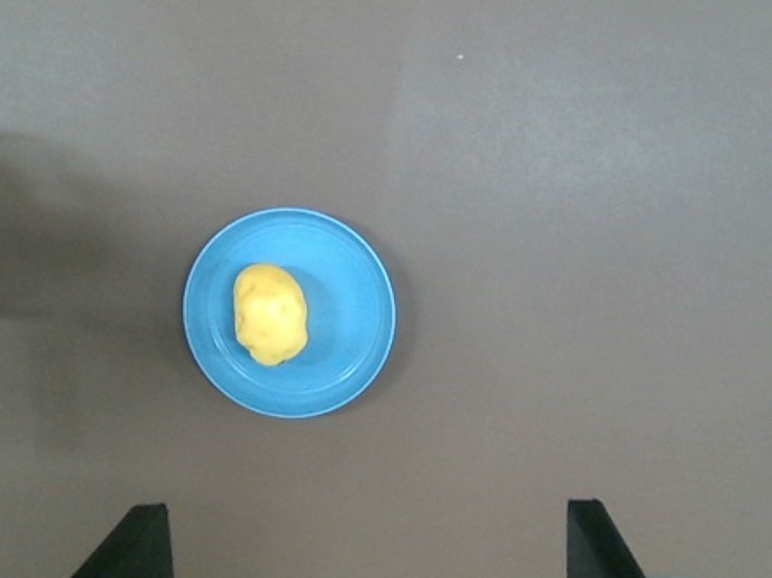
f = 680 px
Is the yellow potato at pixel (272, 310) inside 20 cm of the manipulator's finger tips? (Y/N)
N
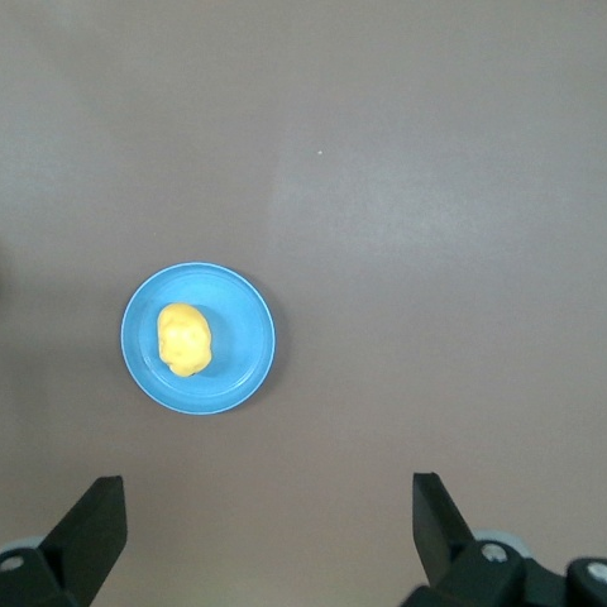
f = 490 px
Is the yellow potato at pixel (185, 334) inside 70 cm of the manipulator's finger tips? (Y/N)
Y
